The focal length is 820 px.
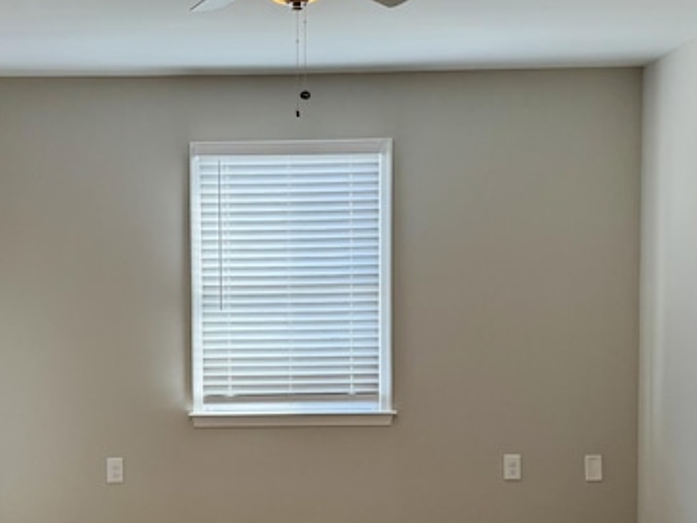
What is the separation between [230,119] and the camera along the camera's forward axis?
4.23 m

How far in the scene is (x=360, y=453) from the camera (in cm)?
422

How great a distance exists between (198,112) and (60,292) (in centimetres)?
117

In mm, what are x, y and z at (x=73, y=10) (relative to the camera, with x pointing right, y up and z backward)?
(-1049, 954, -3103)

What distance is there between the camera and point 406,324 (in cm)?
425

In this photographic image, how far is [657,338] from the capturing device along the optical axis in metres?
4.14

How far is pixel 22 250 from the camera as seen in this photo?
4090 mm

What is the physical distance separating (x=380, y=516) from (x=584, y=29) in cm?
250

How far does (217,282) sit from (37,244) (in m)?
0.95

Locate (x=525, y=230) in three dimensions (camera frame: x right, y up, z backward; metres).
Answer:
(0.89, 0.15, -4.31)

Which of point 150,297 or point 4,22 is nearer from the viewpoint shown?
point 4,22

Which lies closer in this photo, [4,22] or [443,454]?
[4,22]

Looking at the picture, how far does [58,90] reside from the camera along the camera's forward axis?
4.13 metres

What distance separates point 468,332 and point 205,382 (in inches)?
54.2

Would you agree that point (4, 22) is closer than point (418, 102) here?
Yes

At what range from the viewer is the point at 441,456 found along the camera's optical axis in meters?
4.25

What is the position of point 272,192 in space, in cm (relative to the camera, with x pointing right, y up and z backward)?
(-39, 35, -422)

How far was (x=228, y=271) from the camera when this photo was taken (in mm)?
4189

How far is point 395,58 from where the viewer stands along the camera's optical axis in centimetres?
401

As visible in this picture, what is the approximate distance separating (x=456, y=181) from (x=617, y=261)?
3.01 feet

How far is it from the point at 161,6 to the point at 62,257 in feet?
5.15
